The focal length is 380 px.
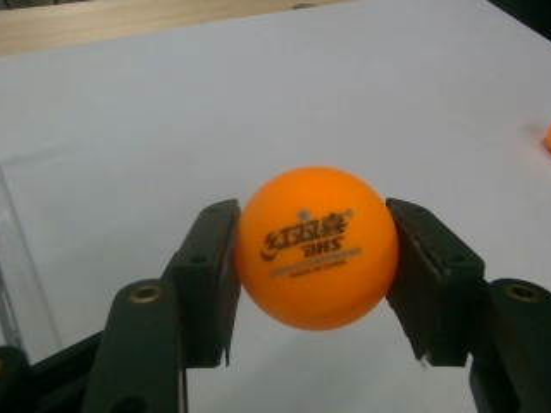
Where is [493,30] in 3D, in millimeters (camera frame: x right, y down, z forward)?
(264, -214, 449)

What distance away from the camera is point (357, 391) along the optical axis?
7.05 inches

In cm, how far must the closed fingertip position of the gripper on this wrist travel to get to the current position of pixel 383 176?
17.1

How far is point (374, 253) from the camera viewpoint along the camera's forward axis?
71 mm

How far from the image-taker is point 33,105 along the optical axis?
0.245 metres

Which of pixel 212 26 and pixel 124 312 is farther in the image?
pixel 212 26

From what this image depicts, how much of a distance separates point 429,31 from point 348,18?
96 mm

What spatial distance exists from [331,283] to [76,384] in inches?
1.90

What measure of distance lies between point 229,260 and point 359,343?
13.6 centimetres

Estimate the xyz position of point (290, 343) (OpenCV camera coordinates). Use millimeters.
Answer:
(7, 68, 186)

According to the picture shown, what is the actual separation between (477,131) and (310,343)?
0.803 feet

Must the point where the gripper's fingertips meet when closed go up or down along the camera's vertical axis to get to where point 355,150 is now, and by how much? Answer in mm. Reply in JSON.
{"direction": "up", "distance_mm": 49}

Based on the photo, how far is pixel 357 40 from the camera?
14.70 inches

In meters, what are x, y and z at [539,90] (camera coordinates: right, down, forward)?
(0.273, -0.120, 0.383)

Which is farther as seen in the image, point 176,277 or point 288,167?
point 288,167

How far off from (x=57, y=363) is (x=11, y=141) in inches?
8.48

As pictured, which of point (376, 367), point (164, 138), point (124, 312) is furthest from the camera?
point (164, 138)

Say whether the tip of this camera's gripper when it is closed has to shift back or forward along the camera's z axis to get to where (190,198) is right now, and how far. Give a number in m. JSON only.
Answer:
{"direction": "forward", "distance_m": 0.113}

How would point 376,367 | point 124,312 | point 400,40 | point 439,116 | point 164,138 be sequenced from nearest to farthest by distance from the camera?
point 124,312 → point 376,367 → point 164,138 → point 439,116 → point 400,40

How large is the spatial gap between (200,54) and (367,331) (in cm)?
25.1

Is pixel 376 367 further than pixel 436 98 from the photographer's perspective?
No

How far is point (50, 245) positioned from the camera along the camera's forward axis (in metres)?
0.193

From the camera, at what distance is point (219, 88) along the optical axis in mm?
291

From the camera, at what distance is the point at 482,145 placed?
311mm

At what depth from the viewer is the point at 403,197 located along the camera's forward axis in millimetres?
259

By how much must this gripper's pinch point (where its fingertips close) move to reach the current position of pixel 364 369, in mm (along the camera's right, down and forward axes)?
(35, 74, 72)

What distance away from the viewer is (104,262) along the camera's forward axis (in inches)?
7.60
